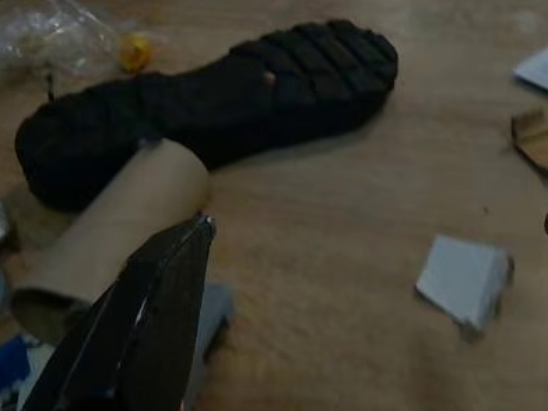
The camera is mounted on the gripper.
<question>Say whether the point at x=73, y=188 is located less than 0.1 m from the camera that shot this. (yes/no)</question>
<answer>No.</answer>
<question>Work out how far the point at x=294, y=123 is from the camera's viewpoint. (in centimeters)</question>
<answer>33.4 cm or so.</answer>
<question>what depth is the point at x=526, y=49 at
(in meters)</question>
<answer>Depth: 0.371 m.</answer>
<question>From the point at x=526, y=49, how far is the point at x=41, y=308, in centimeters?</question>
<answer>Roughly 33.2 cm in a straight line.</answer>
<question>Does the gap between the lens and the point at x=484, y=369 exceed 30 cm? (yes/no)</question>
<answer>No.</answer>
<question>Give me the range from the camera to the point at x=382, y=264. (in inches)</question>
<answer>Its depth is about 10.6 in.</answer>
